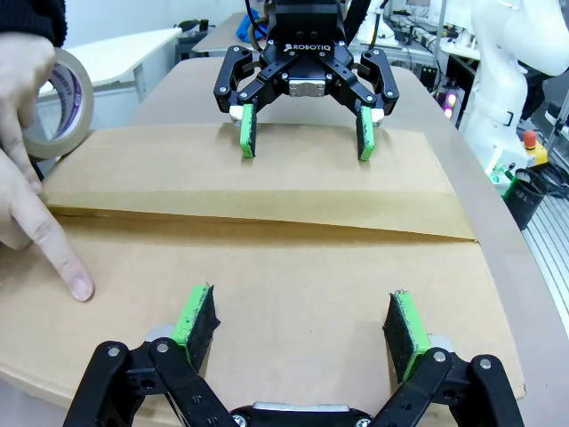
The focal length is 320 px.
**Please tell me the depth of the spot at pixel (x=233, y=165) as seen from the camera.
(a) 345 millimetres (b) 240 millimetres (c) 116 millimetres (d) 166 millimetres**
b

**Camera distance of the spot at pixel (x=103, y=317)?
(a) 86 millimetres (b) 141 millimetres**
b

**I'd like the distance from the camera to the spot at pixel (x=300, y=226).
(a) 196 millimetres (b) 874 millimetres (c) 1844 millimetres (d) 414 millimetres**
a

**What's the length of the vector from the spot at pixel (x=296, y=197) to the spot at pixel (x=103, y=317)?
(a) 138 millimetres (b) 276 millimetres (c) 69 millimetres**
a

